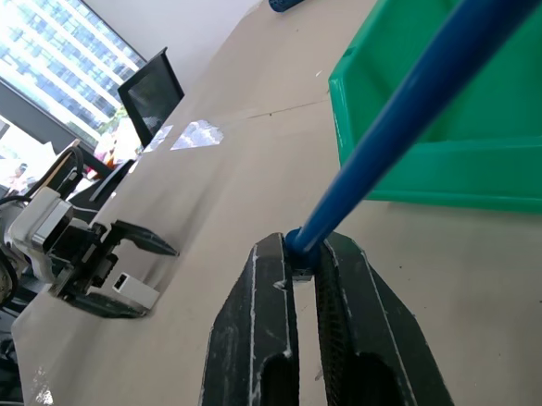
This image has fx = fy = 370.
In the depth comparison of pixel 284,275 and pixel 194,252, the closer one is pixel 284,275.
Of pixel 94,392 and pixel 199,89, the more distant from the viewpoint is pixel 199,89.
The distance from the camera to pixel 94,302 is 0.31 meters.
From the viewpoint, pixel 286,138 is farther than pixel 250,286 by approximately 0.26 meters.
